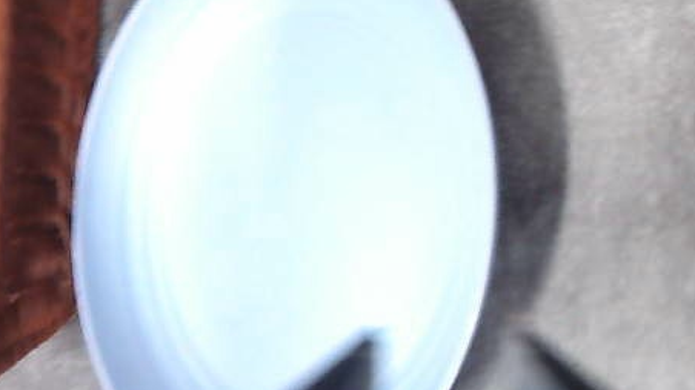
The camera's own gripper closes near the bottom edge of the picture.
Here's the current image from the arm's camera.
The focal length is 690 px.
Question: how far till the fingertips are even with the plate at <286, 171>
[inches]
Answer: 5.4 in

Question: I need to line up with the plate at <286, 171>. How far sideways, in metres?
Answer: 0.060 m to the left

